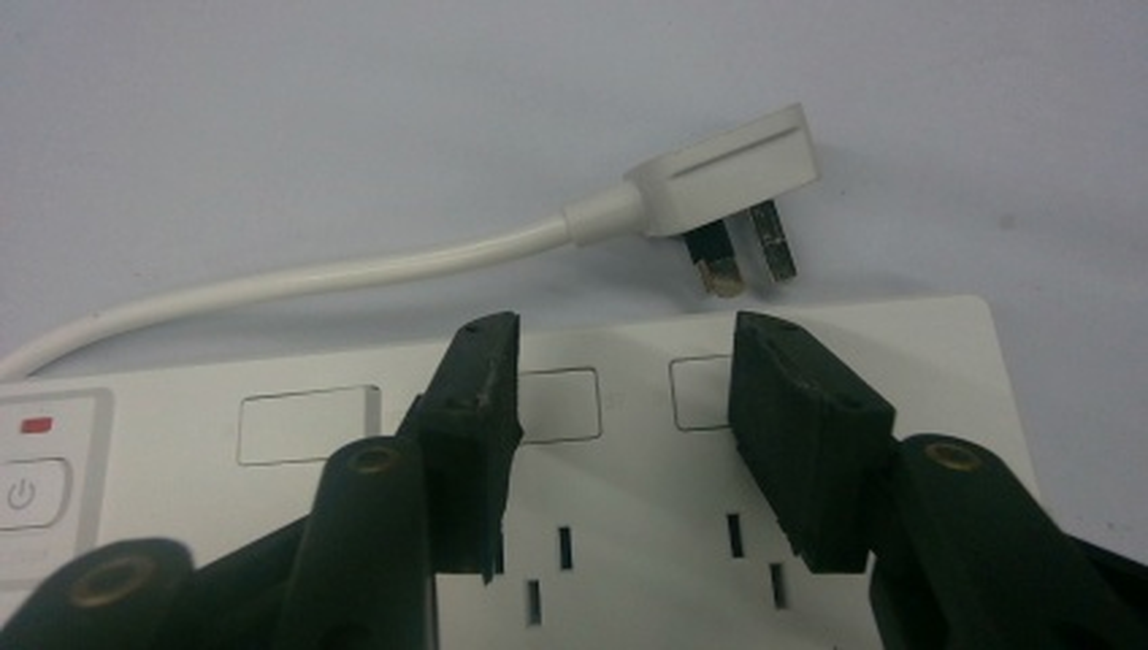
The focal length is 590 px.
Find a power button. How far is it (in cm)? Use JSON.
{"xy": [33, 480], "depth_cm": 11.7}
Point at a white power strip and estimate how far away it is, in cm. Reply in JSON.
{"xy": [177, 453], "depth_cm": 11.8}
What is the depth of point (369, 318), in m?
0.147
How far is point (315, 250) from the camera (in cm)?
15.3
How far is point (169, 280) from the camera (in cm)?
15.5
